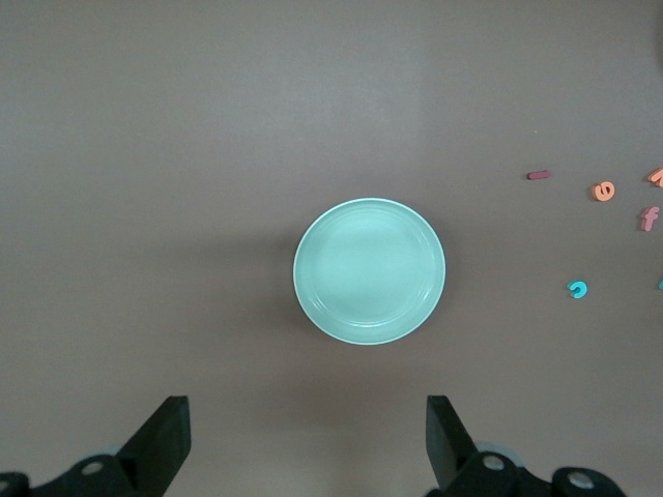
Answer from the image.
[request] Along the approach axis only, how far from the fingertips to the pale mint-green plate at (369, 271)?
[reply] 37.6 cm
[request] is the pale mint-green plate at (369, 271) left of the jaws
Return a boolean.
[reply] False
